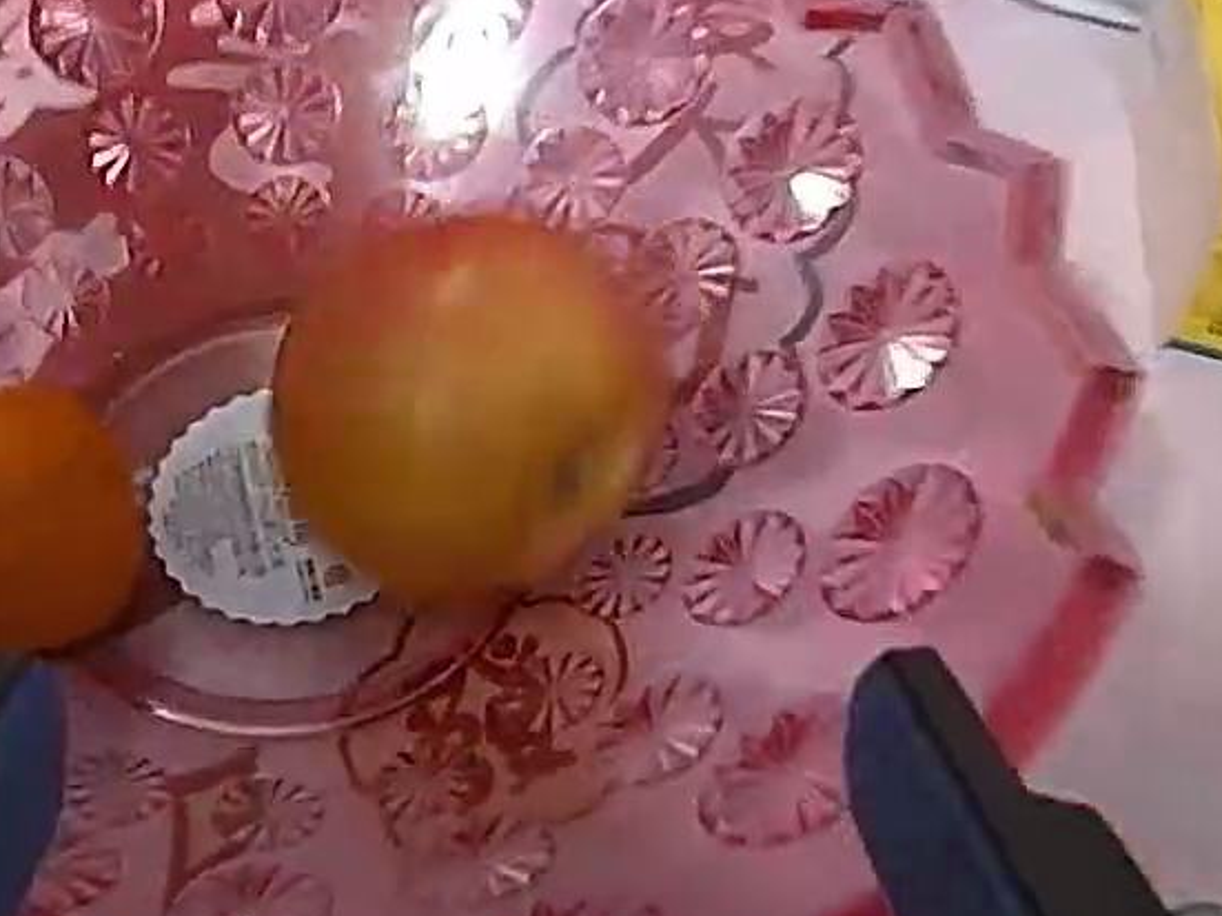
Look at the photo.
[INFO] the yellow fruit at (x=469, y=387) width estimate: 60 mm
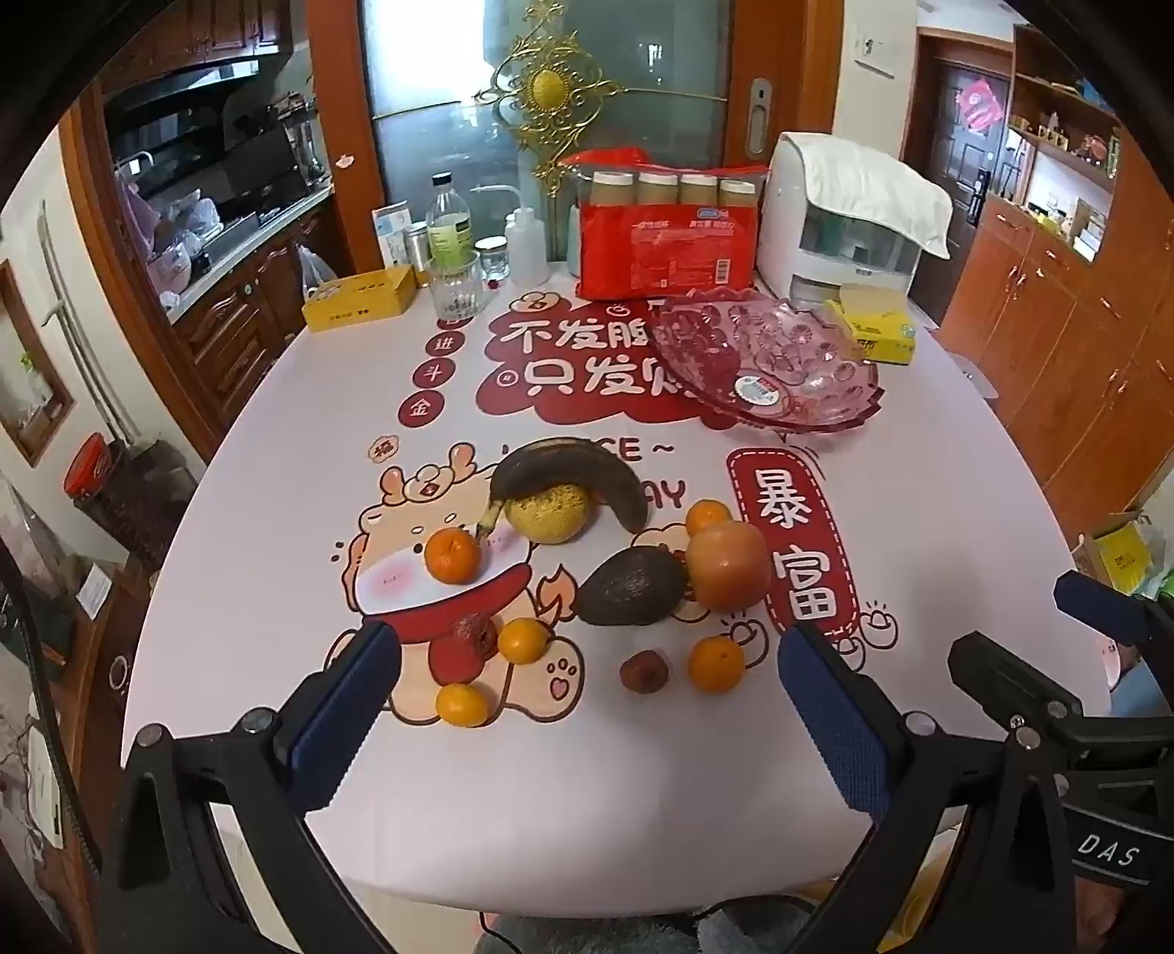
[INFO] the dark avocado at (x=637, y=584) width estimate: 74 mm
